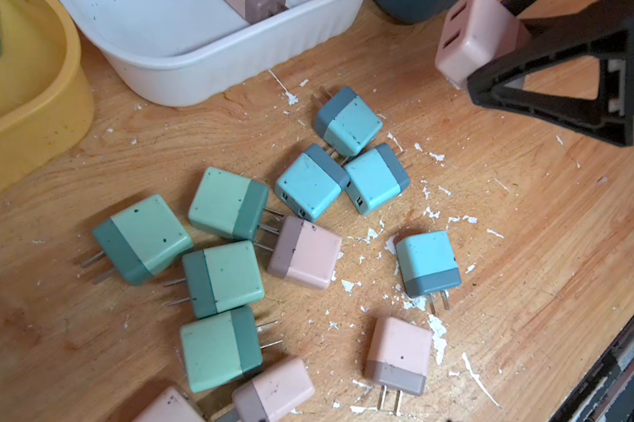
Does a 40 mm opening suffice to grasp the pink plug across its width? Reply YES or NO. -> YES
